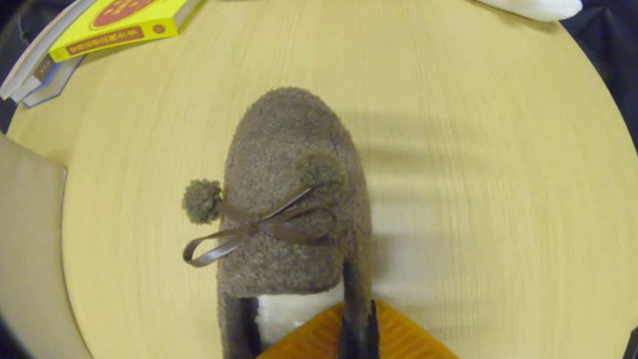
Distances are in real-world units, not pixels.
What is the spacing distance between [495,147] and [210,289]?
257 millimetres

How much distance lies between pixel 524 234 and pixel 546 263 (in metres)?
0.038

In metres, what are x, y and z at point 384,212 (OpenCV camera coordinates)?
(0.044, 0.026, 0.182)

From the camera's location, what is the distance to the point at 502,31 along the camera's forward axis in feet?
0.865

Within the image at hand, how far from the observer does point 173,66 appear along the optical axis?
0.254 metres

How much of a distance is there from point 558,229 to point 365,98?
0.702 ft

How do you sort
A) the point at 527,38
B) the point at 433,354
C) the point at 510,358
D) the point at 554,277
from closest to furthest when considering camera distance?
the point at 433,354 → the point at 510,358 → the point at 554,277 → the point at 527,38

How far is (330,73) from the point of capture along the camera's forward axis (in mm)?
234

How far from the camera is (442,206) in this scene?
18.1 centimetres

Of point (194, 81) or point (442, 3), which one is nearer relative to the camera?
point (194, 81)

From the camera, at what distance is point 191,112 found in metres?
0.225

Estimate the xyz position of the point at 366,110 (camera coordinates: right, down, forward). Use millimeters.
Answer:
(37, -64, 216)

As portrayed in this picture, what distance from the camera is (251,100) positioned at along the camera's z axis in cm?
22.5

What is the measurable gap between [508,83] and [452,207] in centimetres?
18.1

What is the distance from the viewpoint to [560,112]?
20.9 cm

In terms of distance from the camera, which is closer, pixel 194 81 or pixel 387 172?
pixel 387 172

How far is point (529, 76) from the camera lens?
0.230m
